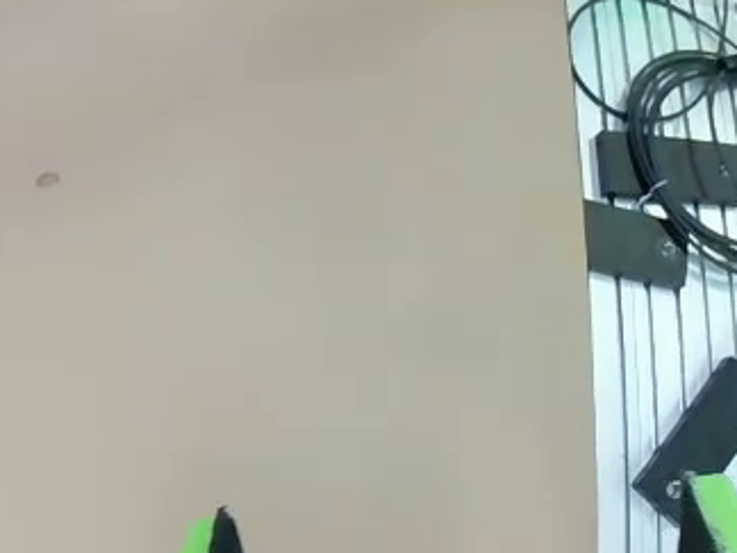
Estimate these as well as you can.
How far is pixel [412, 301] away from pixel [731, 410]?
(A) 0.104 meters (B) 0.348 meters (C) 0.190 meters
B
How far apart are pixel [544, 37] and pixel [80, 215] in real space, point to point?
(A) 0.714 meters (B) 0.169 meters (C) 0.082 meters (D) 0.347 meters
D
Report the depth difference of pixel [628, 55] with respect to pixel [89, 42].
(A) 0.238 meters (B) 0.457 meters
A
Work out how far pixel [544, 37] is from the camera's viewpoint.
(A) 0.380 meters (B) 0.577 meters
B
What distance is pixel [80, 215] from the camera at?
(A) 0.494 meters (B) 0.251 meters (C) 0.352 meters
A
